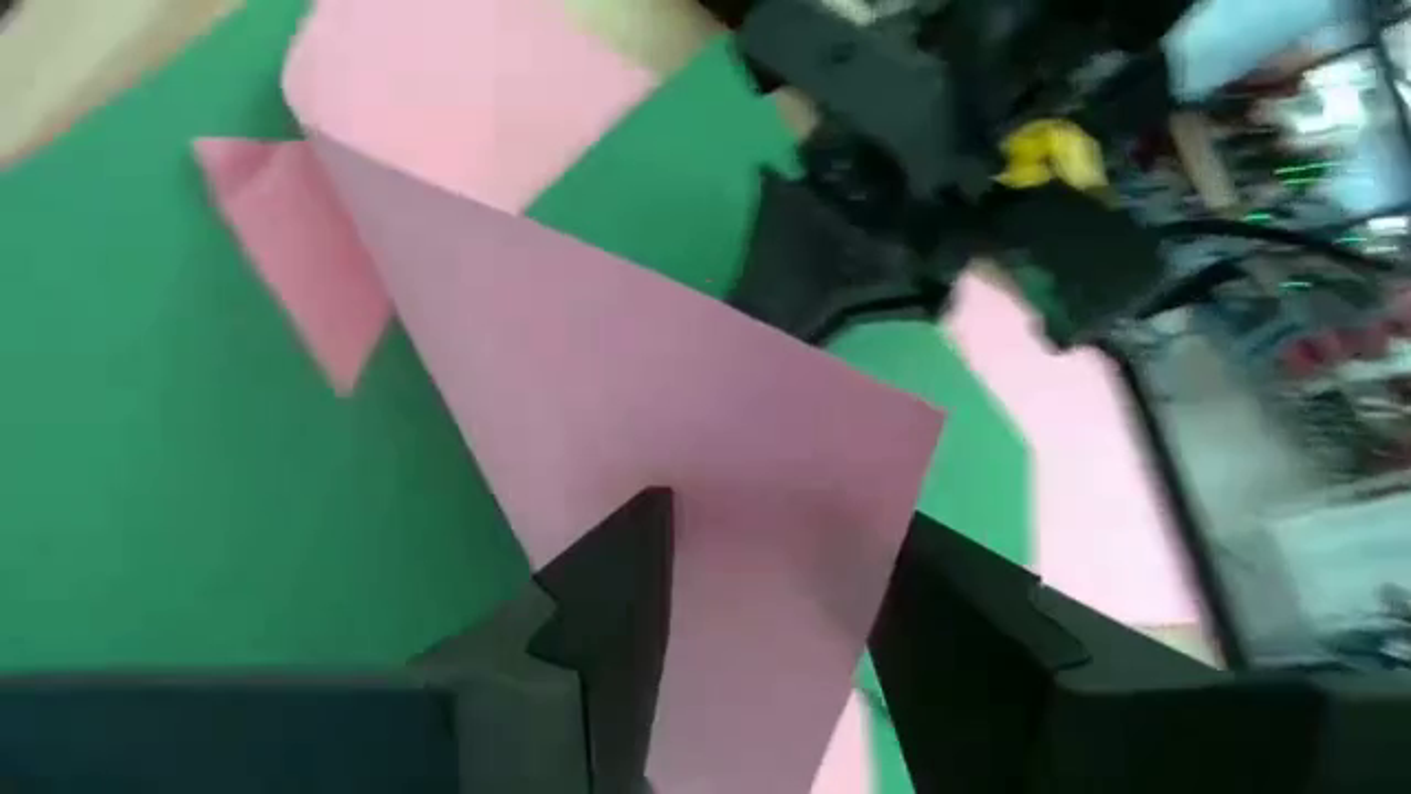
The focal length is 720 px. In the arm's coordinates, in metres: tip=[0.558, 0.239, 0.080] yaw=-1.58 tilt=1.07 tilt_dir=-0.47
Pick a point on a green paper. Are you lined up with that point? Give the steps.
Green paper: pixel (252, 521)
Where the gripper would land if lowered vertically: (510, 630)
Offset right in the image ≈ -0.058 m
Offset up in the image ≈ 0.010 m
Image right, in the arm's axes = (cos(yaw), sin(yaw)) = (cos(-1.58), sin(-1.58)) = (-0.009, -1.000)
Image up, in the arm's axes = (-sin(yaw), cos(yaw)) = (1.000, -0.009)
Move = offset right · image right + offset up · image up = -0.058 · (-0.009, -1.000) + 0.010 · (1.000, -0.009) = (0.011, 0.058) m
Target = tip + move = (0.558, 0.239) + (0.011, 0.058) = (0.569, 0.297) m
Distance to move = √(0.011² + 0.058²) = 0.059 m
Lined up (within 0.02 m)? 0.059 ≥ 0.02, so no
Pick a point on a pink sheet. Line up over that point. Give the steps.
Pink sheet: pixel (1110, 559)
Where the gripper would land if lowered vertically: (510, 630)
Offset right in the image ≈ 0.419 m
Offset up in the image ≈ 0.114 m
Image right, in the arm's axes = (cos(yaw), sin(yaw)) = (cos(-1.58), sin(-1.58)) = (-0.009, -1.000)
Image up, in the arm's axes = (-sin(yaw), cos(yaw)) = (1.000, -0.009)
Move = offset right · image right + offset up · image up = 0.419 · (-0.009, -1.000) + 0.114 · (1.000, -0.009) = (0.110, -0.420) m
Target = tip + move = (0.558, 0.239) + (0.110, -0.420) = (0.668, -0.181) m
Distance to move = √(0.110² + (-0.420)²) = 0.434 m
Lined up before moving (within 0.02 m)? 0.434 ≥ 0.02, so no
